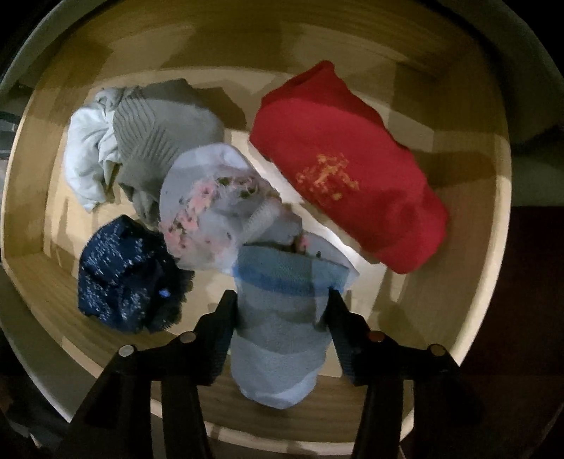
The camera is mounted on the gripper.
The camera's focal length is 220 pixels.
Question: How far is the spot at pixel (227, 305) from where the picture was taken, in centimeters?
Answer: 10.0 cm

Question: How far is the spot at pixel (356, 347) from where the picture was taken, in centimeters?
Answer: 7.1 cm

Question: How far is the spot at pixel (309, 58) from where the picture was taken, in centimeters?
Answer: 12.8 cm

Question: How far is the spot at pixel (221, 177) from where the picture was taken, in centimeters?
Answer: 10.0 cm

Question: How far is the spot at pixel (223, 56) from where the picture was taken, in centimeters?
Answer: 13.2 cm

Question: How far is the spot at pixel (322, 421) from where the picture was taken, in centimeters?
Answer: 9.9 cm

